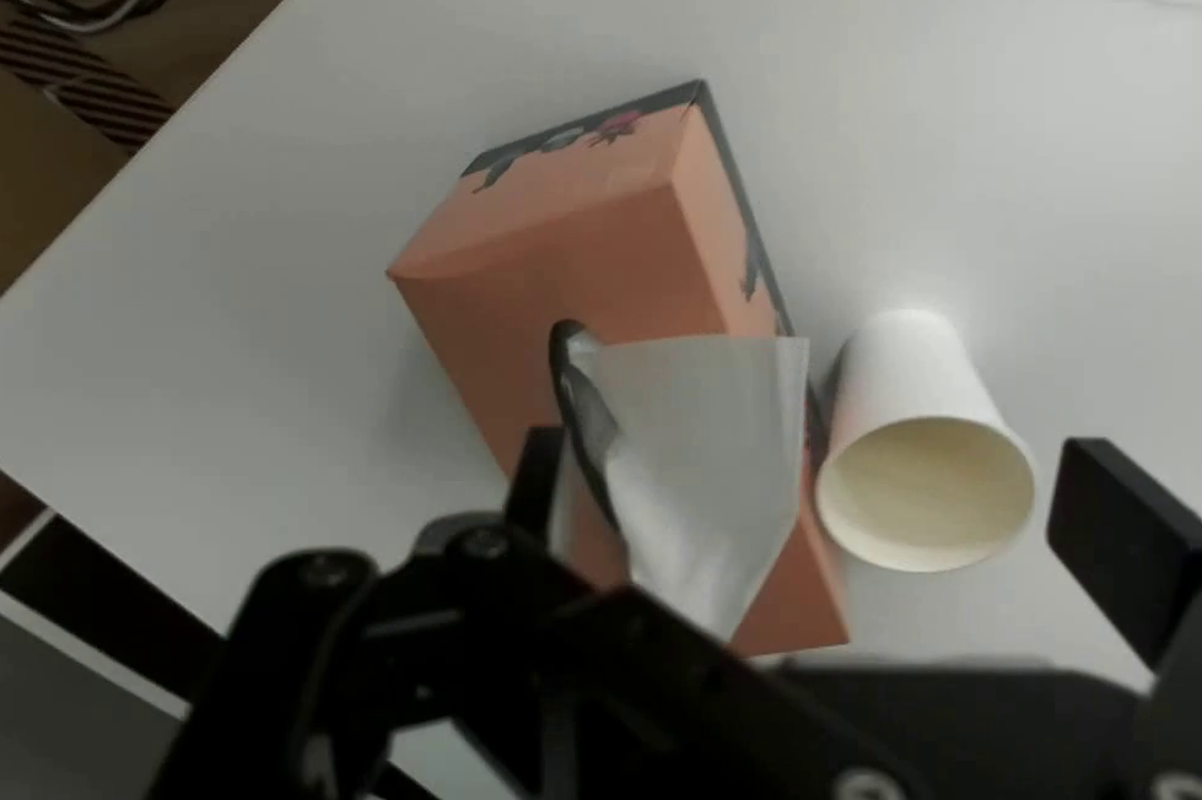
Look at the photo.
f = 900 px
Q: Would the test x < width / 2 evaluate to true for the white paper cup?
A: no
Q: Would shifting the thin white paper tissue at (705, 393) to the left, in the camera's view, reduce its clearance from the white paper cup?
A: no
